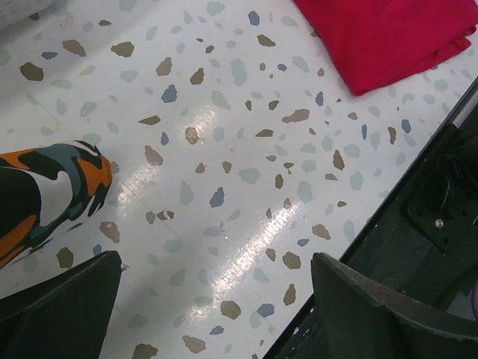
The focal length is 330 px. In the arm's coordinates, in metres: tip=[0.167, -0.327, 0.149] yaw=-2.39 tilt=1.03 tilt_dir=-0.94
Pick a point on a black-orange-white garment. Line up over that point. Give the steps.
Black-orange-white garment: pixel (20, 198)
Spot straight below the gripper: (187, 261)
Gap right in the picture ≈ -0.079 m
Gap up in the picture ≈ 0.023 m
Picture right, in the arm's axes = (cos(yaw), sin(yaw)) = (cos(-2.39), sin(-2.39)) = (-0.731, -0.683)
Picture up, in the arm's axes = (-sin(yaw), cos(yaw)) = (0.683, -0.731)
Move = gap right × picture right + gap up × picture up = -0.079 × (-0.731, -0.683) + 0.023 × (0.683, -0.731) = (0.073, 0.037) m
Goal = tip + move = (0.167, -0.327) + (0.073, 0.037) = (0.240, -0.290) m
Distance to move = √(0.073² + 0.037²) = 0.082 m
Lined up to begin with (within 0.02 m)? 0.082 ≥ 0.02, so no
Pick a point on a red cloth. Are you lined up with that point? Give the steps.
Red cloth: pixel (378, 41)
Spot straight below the gripper: (187, 261)
Gap right in the picture ≈ 0.184 m
Gap up in the picture ≈ 0.220 m
Picture right, in the arm's axes = (cos(yaw), sin(yaw)) = (cos(-2.39), sin(-2.39)) = (-0.731, -0.683)
Picture up, in the arm's axes = (-sin(yaw), cos(yaw)) = (0.683, -0.731)
Move = gap right × picture right + gap up × picture up = 0.184 × (-0.731, -0.683) + 0.220 × (0.683, -0.731) = (0.016, -0.286) m
Goal = tip + move = (0.167, -0.327) + (0.016, -0.286) = (0.183, -0.613) m
Distance to move = √(0.016² + (-0.286)²) = 0.286 m
Lined up (within 0.02 m)? 0.286 ≥ 0.02, so no
